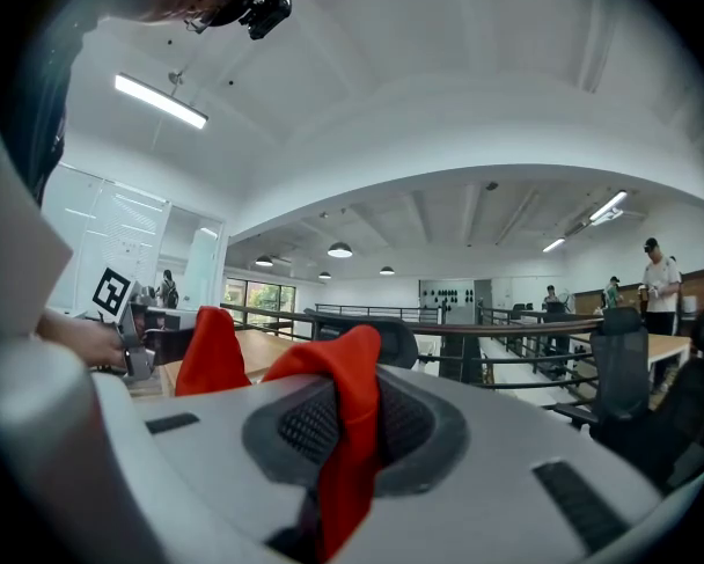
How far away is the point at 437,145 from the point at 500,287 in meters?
6.817

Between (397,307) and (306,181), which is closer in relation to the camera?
(306,181)

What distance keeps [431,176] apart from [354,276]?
6553 mm

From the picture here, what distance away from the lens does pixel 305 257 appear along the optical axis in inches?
281.79

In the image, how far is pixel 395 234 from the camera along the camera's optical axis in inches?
239.71

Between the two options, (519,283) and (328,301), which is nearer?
(519,283)

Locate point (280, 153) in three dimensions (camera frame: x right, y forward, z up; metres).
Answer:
(-1.244, 2.471, 2.206)

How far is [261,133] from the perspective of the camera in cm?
209.5

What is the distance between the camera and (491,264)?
563.8 centimetres

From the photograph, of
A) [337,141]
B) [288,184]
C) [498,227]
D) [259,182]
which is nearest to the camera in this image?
[337,141]

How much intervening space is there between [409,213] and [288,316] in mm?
4494

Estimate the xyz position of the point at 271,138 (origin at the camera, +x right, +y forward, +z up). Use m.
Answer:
(-1.331, 2.202, 2.327)

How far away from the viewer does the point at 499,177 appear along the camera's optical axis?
3.457ft

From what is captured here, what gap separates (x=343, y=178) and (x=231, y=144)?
2498mm

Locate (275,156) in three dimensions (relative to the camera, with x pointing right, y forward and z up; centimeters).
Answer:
(-138.4, 254.8, 221.1)

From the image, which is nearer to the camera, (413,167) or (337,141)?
(413,167)

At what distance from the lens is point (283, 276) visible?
663.2 centimetres

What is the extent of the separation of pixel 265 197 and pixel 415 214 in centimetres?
400.2

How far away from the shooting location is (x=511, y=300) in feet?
17.210

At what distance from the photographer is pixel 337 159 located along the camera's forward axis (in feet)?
5.805

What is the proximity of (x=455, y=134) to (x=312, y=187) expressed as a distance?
1.612m

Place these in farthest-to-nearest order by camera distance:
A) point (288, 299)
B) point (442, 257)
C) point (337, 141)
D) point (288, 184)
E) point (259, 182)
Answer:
point (288, 299), point (442, 257), point (259, 182), point (288, 184), point (337, 141)

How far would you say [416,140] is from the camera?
4.328 feet
